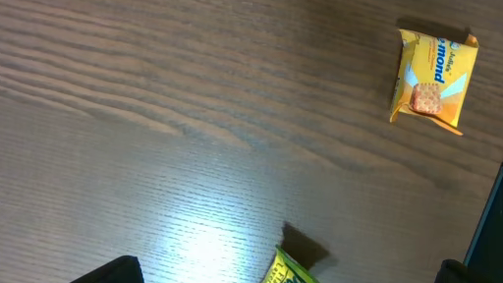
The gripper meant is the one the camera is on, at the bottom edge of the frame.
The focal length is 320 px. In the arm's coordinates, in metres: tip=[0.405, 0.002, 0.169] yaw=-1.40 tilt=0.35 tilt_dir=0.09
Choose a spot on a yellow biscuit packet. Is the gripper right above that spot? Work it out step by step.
Yellow biscuit packet: pixel (432, 76)
Spot straight below the gripper: (278, 180)
Gap right in the picture ≈ 0.113 m
Gap up in the picture ≈ 0.084 m
Picture right, in the arm's axes = (cos(yaw), sin(yaw)) = (cos(-1.40), sin(-1.40)) = (0.170, -0.985)
Picture up, in the arm's axes = (-sin(yaw), cos(yaw)) = (0.985, 0.170)
Move = gap right · picture right + gap up · picture up = 0.113 · (0.170, -0.985) + 0.084 · (0.985, 0.170) = (0.102, -0.097) m
New position = tip + move = (0.405, 0.002) + (0.102, -0.097) = (0.507, -0.095) m
Distance to move = √(0.102² + (-0.097)²) = 0.141 m
Lined up (within 0.02 m)? 0.141 ≥ 0.02, so no
